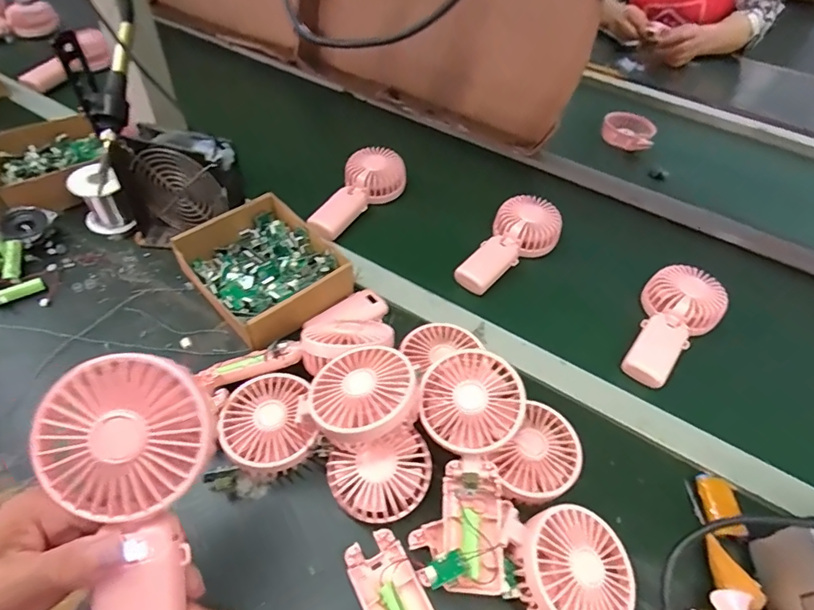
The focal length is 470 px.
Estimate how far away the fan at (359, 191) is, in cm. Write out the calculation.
Edge pixels: (397, 152), (318, 232)
Actual size: about 16.2 cm
Size in the image = sqrt((397 - 318)^2 + (232 - 152)^2) = 112 px
Depth = focal length * actual size / size in the image = 470 * 16.2 / 112 = 68.0 cm
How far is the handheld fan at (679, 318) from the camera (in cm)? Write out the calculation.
Edge pixels: (708, 274), (623, 371)
Actual size: about 15.5 cm
Size in the image = sqrt((708 - 623)^2 + (371 - 274)^2) = 129 px
Depth = focal length * actual size / size in the image = 470 * 15.5 / 129 = 56.5 cm
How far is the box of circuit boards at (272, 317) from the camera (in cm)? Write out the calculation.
Edge pixels: (220, 215), (297, 330)
Actual size: about 16.3 cm
Size in the image = sqrt((297 - 220)^2 + (330 - 215)^2) = 138 px
Depth = focal length * actual size / size in the image = 470 * 16.3 / 138 = 55.5 cm
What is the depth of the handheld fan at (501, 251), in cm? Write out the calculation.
Edge pixels: (545, 199), (478, 295)
Actual size: about 15.9 cm
Size in the image = sqrt((545 - 478)^2 + (295 - 199)^2) = 117 px
Depth = focal length * actual size / size in the image = 470 * 15.9 / 117 = 63.9 cm
